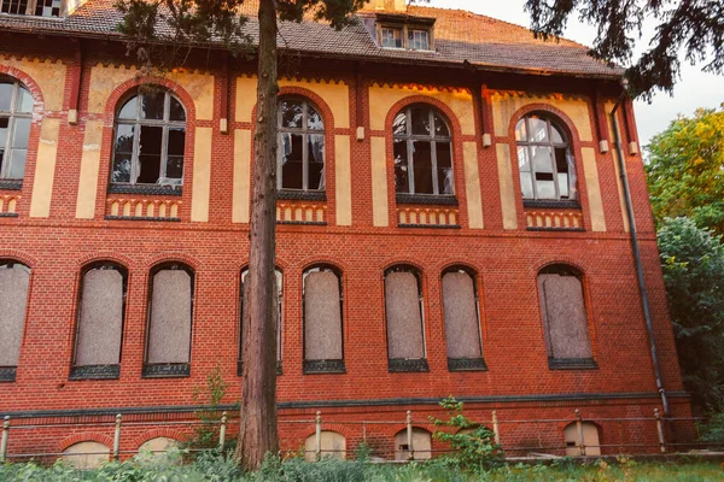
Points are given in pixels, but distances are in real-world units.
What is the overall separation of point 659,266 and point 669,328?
1.57 meters

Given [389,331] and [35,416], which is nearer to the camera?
[35,416]

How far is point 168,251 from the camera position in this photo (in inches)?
483

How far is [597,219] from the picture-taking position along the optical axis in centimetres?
1447

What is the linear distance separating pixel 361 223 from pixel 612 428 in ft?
24.5

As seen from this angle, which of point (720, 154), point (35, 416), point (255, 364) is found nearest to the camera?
point (255, 364)

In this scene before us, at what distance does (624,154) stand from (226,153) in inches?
409

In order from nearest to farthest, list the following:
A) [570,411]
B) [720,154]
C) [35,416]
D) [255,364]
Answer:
[255,364] < [35,416] < [570,411] < [720,154]

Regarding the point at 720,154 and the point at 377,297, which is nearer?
the point at 377,297

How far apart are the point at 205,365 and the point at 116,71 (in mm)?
7131

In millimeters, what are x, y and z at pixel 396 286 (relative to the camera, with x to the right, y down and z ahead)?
(817, 1076, 13320)

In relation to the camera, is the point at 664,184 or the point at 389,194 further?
the point at 664,184

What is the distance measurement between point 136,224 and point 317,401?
18.1ft

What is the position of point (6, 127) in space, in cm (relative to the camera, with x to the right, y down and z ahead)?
(-793, -255, 1251)

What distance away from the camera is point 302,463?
736cm

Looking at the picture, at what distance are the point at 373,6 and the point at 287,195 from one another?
338 inches

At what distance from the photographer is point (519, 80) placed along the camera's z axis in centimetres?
1494

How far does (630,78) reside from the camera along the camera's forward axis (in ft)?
33.8

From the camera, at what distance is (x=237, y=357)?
472 inches

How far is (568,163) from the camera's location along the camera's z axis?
49.2 feet

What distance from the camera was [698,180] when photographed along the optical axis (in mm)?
23297

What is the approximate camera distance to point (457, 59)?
14.8 m

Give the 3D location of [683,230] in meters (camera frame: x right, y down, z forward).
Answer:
(9.27, -0.30, 16.16)
